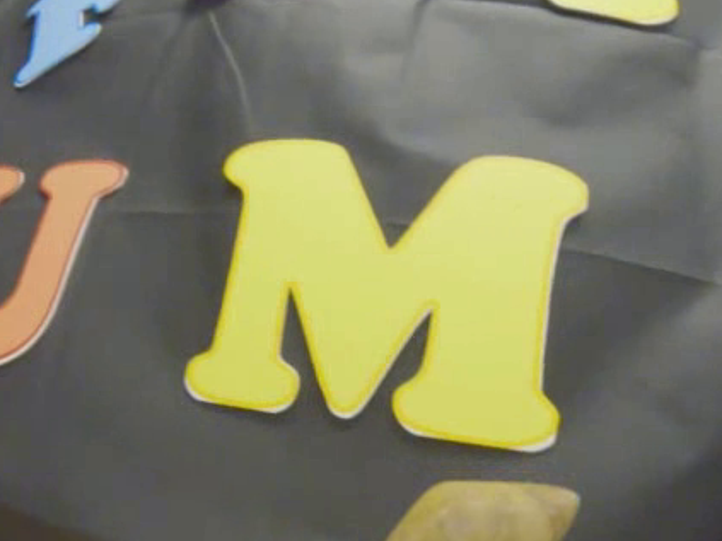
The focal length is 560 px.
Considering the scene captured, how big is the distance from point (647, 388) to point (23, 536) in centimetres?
66.9

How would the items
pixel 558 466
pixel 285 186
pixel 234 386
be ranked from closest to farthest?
pixel 558 466
pixel 234 386
pixel 285 186

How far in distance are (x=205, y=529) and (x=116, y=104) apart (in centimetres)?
60.8

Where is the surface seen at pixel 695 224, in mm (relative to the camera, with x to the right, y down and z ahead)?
(327, -80, 503)

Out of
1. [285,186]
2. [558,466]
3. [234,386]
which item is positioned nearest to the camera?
[558,466]

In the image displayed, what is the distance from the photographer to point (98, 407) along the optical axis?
517mm

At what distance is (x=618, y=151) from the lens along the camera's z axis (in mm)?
548

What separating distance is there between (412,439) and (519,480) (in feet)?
0.342

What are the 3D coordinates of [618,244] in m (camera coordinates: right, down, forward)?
(0.242, -0.043, 0.507)

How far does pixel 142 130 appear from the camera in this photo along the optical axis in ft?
2.154

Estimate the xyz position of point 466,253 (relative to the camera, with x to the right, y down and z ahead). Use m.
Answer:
(0.097, -0.021, 0.524)

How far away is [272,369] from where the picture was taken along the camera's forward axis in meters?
0.510

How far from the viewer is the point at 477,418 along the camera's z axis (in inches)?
18.37

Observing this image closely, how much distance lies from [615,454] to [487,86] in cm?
45.9

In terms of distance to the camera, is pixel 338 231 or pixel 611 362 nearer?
pixel 611 362

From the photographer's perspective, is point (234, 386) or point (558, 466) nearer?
point (558, 466)

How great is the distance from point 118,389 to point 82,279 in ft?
0.514

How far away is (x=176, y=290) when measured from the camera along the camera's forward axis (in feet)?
1.832

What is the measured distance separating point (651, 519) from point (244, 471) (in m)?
0.383

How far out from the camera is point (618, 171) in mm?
538

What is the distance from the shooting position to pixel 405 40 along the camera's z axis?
25.46 inches

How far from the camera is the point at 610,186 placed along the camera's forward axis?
1.744 ft

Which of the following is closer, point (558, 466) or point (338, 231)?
point (558, 466)
